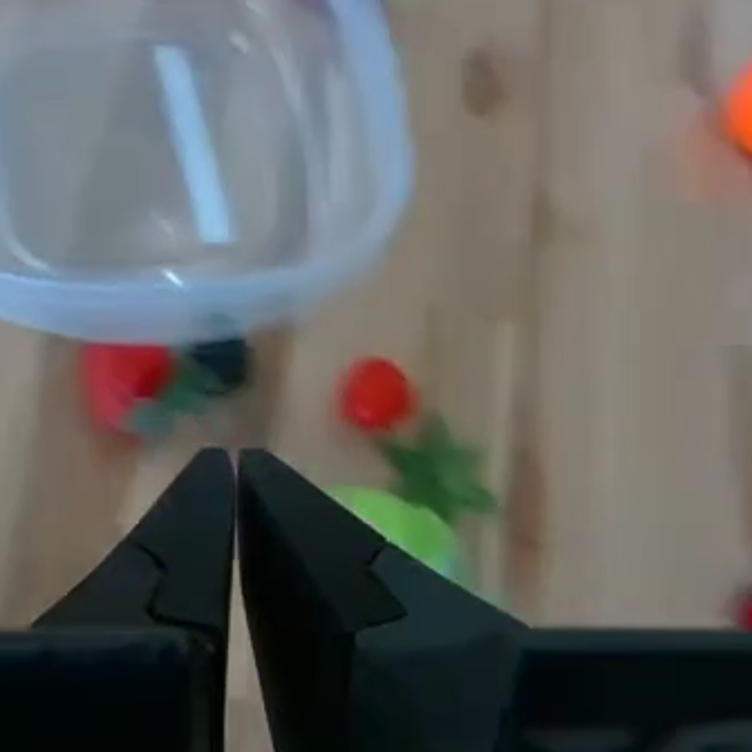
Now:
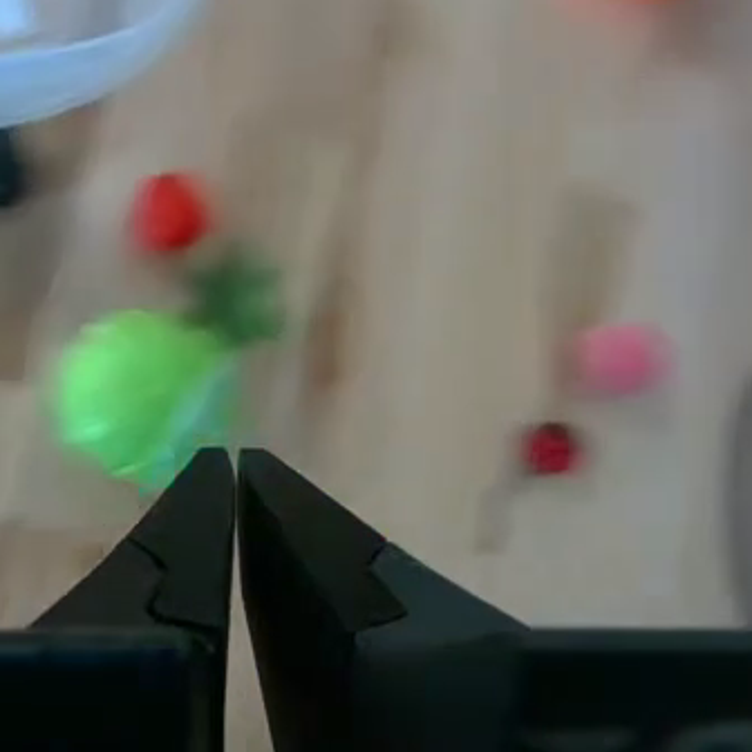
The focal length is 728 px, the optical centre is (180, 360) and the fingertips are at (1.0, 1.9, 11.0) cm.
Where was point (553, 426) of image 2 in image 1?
out of view
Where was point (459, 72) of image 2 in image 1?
[611, 256]
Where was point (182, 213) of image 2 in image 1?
[387, 393]
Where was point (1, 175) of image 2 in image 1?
[226, 370]
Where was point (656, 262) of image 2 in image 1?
out of view
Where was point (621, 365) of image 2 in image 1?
out of view
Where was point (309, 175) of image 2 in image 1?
[490, 355]
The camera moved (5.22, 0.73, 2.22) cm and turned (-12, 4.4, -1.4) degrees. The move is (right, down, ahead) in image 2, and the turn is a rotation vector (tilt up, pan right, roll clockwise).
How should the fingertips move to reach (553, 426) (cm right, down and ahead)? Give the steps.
In image 1: out of view, so can't triangulate
Depth ≈ 26.6 cm
Right of the camera ≈ 13.8 cm
Down from the camera ≈ 2.4 cm
From the fingertips = (right, down, depth) - fingertips = (13.8, 2.4, 26.6) - (1.0, 1.9, 11.0) = (12.8, 0.5, 15.6) cm
Between the fingers? no
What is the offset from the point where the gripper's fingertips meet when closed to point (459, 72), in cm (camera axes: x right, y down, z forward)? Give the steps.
In image 1: (611, 256)
Lens distortion: small
With the camera's turn undone = (611, 256) rotated by (12, -4.4, 1.4) degrees = (562, 111)
Disparity in x = 562 - 459 = 103 px
Pixels from centre = 562 - 180 = 382 px
Depth = (focal length * move right - pixels from centre * move ahead) / disparity = (728 * 5.22 - 382 * 2.22) / 103 = (3800.16 - 848.04) / 103 = 2952.12 / 103 = 28.7 cm
Right of the camera ≈ 11.1 cm
Down from the camera ≈ -11.4 cm
From the fingertips = (right, down, depth) - fingertips = (11.1, -11.4, 28.7) - (1.0, 1.9, 11.0) = (10.1, -13.3, 17.7) cm
Between the fingers? no
